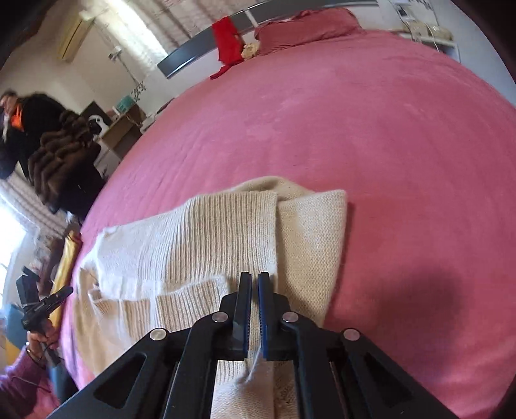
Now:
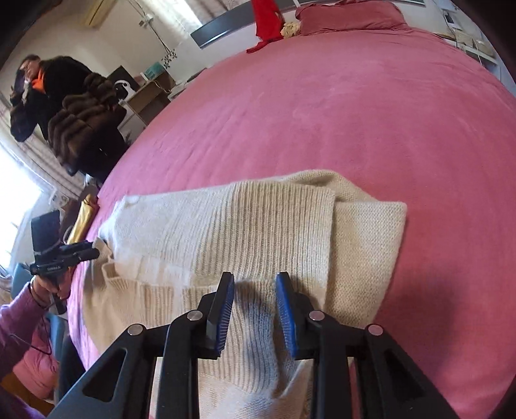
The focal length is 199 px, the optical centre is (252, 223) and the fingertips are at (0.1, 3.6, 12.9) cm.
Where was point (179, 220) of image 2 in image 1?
[151, 240]
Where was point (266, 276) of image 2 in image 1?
[220, 274]
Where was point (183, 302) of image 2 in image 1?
[157, 309]
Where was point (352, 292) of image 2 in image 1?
[301, 278]
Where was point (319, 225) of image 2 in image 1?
[264, 223]
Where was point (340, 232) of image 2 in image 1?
[285, 228]
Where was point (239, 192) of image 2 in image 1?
[194, 206]
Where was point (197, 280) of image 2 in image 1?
[167, 288]
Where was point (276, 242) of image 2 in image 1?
[228, 244]
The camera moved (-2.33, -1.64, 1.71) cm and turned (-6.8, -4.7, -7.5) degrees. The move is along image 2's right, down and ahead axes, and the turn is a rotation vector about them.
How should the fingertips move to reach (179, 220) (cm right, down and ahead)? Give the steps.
In image 1: (151, 240)
Lens distortion: too large to triangulate
Depth by eye ≈ 22.1 cm
Right of the camera ≈ -8.5 cm
Down from the camera ≈ -0.3 cm
From the fingertips = (right, down, depth) − fingertips = (-8.5, -0.3, 22.1) − (0.1, 3.6, 12.9) = (-8.6, -3.9, 9.2) cm
Between the fingers? no
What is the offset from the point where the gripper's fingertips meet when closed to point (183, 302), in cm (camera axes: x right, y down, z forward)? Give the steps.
In image 1: (157, 309)
Lens distortion: too large to triangulate
Depth by eye ≈ 16.1 cm
Right of the camera ≈ -6.2 cm
Down from the camera ≈ 7.1 cm
From the fingertips = (right, down, depth) − fingertips = (-6.2, 7.1, 16.1) − (0.1, 3.6, 12.9) = (-6.3, 3.5, 3.2) cm
Between the fingers? no
